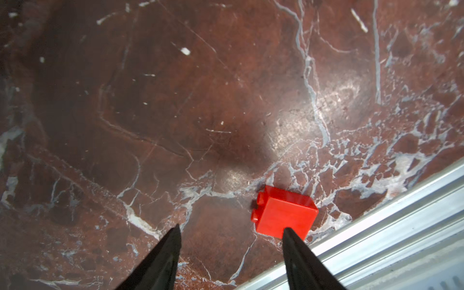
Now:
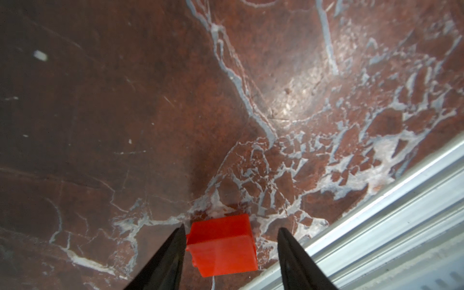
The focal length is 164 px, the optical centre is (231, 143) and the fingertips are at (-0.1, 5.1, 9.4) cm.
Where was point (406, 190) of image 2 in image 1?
[414, 200]
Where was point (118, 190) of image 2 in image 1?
[196, 160]
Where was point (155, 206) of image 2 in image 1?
[220, 179]
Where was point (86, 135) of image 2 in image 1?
[191, 112]
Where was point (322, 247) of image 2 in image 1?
[342, 240]
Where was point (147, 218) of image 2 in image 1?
[209, 189]
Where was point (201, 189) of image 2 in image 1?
[261, 171]
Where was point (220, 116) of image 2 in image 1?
[294, 117]
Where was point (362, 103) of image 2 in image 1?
[393, 126]
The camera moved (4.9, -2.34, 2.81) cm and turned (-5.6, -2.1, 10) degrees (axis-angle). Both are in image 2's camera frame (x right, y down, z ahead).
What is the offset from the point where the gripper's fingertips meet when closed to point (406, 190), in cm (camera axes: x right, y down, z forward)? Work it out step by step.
Same point in image 1: (414, 200)
Lens distortion: small
Corrected for the turn = (414, 200) rotated by (5.6, 2.1, -10) degrees = (430, 151)
Parallax in y = 151 - 190 = -39 px
Pixels from centre = 151 - 143 = 8 px
Depth = (focal length * move down - pixels from centre * move ahead) / parallax = (164 * (-2.34) - 8 * 2.81) / (-39) = (-383.76 - 22.48) / (-39) = -406.24 / (-39) = 10.4 cm
Right of the camera ~ 11.2 cm
Down from the camera ~ 2.8 cm
Offset = (right, down, depth) - fingertips = (11.2, 2.8, 10.4) - (-0.1, 5.1, 9.4) = (11.3, -2.3, 1.0) cm
If I closed now, would that point be between the fingertips? no
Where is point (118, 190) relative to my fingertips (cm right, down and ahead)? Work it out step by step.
Same point in image 1: (196, 160)
Lens distortion: small
Corrected for the turn = (196, 160) rotated by (5.6, 2.1, -10) degrees = (204, 149)
Parallax in x = 204 - 118 = 86 px
Pixels from centre = 204 - 231 = -27 px
Depth = (focal length * move right - pixels from centre * move ahead) / parallax = (164 * 4.9 - (-27) * 2.81) / 86 = (803.6 - (-75.87)) / 86 = 879.47 / 86 = 10.2 cm
Right of the camera ~ -7.1 cm
Down from the camera ~ 2.7 cm
Offset = (right, down, depth) - fingertips = (-7.1, 2.7, 10.2) - (-0.1, 5.1, 9.4) = (-7.0, -2.4, 0.8) cm
If I closed now, would that point be between the fingertips? no
